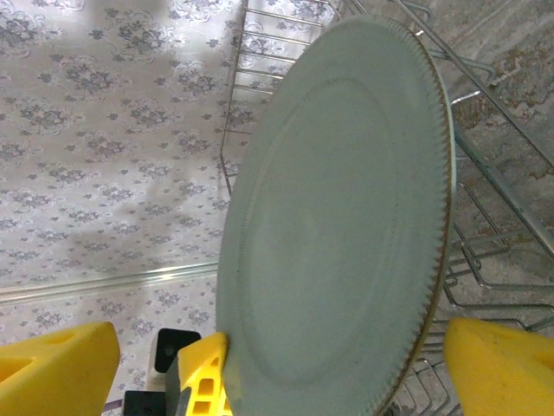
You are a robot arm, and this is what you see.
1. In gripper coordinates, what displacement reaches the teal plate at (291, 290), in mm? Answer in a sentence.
It's 7 millimetres right, 50 millimetres down and 82 millimetres forward in the gripper's frame.
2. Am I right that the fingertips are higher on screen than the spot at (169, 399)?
Yes.
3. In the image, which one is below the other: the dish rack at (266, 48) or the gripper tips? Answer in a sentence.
The gripper tips appear below the dish rack at (266, 48) in the image.
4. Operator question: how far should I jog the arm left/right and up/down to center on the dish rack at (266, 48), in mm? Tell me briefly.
15 millimetres left and 74 millimetres up should do it.
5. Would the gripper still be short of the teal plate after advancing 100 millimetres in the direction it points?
no
